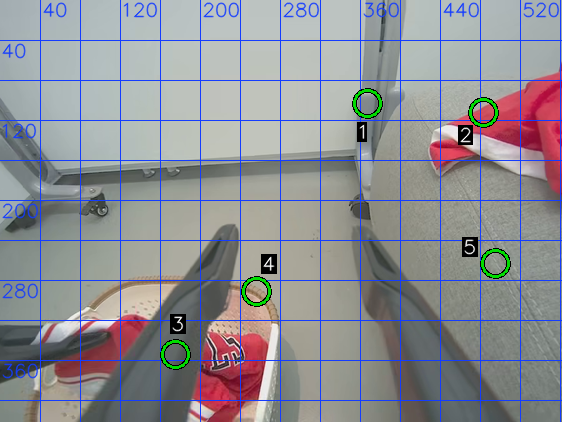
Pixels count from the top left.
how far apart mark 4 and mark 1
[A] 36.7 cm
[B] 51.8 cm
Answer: [B]
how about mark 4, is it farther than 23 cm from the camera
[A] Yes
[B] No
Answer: [A]
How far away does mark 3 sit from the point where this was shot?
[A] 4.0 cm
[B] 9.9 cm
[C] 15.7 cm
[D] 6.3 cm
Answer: [D]
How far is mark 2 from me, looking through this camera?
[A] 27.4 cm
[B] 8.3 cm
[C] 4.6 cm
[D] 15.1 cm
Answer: [A]
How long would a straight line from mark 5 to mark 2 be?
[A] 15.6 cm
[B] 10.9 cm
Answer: [A]
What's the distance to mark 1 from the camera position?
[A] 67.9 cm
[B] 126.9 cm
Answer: [A]
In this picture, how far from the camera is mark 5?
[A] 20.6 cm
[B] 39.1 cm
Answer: [A]
